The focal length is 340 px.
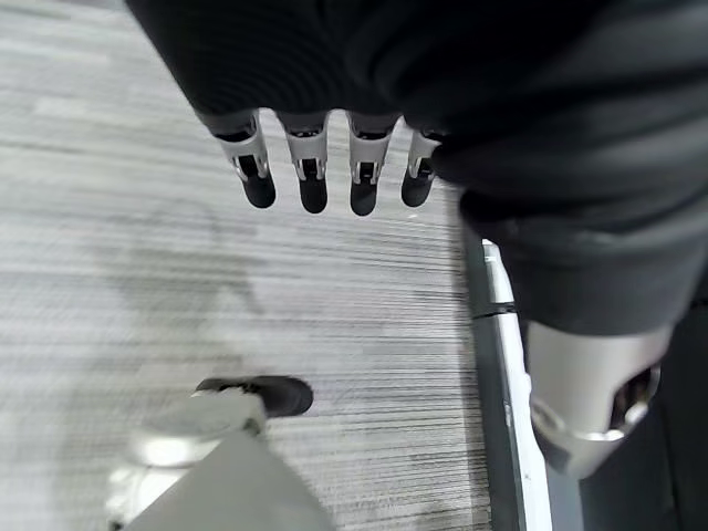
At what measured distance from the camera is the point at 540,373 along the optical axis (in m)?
0.076

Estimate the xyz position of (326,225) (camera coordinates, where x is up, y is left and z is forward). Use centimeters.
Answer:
(11.4, 6.6, 67.0)

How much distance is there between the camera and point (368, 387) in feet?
2.043

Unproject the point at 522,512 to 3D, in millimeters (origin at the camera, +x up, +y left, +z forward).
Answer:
(-347, -245, 522)

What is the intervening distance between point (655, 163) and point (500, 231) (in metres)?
0.022

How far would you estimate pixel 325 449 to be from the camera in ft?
1.894

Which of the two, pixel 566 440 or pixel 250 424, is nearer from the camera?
pixel 566 440

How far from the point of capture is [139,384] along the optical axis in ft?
1.719

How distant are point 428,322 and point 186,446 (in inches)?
20.75

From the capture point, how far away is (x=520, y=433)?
0.538 m

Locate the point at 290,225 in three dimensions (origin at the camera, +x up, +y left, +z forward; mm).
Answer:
(110, 132, 648)

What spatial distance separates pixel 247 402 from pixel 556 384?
10.84 inches

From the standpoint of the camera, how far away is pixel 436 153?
67mm

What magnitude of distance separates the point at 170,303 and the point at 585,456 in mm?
598

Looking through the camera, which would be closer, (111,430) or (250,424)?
(250,424)

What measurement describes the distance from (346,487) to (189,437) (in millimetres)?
427

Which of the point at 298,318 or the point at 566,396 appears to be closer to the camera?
the point at 566,396

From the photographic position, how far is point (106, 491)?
48.1 centimetres

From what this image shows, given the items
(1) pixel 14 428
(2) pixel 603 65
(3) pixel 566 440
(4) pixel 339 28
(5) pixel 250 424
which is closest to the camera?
(2) pixel 603 65

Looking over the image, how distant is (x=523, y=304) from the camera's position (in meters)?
0.066

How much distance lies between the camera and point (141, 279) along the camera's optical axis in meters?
0.558

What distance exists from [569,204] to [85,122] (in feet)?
2.561

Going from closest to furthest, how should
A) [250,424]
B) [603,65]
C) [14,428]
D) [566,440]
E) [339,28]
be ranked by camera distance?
[603,65]
[339,28]
[566,440]
[250,424]
[14,428]
